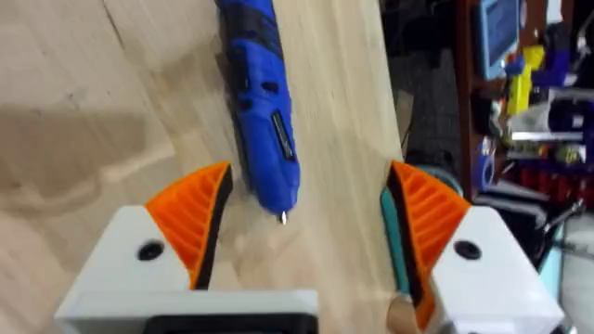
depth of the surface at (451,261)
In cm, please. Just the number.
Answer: 11.5
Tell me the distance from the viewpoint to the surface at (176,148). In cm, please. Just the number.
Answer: 17.5
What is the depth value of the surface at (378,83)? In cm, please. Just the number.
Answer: 27.2
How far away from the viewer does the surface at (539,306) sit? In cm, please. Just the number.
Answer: 9.9
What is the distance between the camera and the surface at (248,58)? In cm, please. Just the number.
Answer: 17.0
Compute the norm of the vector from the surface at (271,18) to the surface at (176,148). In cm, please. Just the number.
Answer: 8.4
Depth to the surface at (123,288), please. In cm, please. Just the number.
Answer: 10.1
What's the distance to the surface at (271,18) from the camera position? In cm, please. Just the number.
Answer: 17.6
